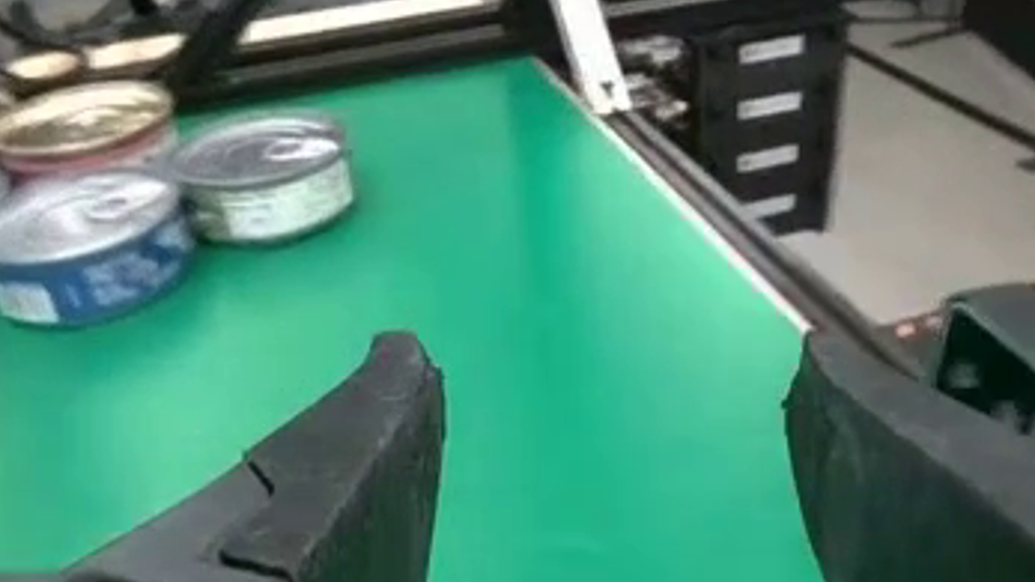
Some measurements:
Query: In the image, does the gold-lidded can at column 99, row 123 appear up or down from the tin at column 85, row 243?
(A) down (B) up
Result: (B) up
Query: When the silver can at column 263, row 168 is moved to the gold-lidded can at column 99, row 123, does it go right or left in the photo?
(A) left (B) right
Result: (A) left
Query: which way does the tin at column 85, row 243 need to move to get to the silver can at column 263, row 168? left or right?
(A) left (B) right
Result: (B) right
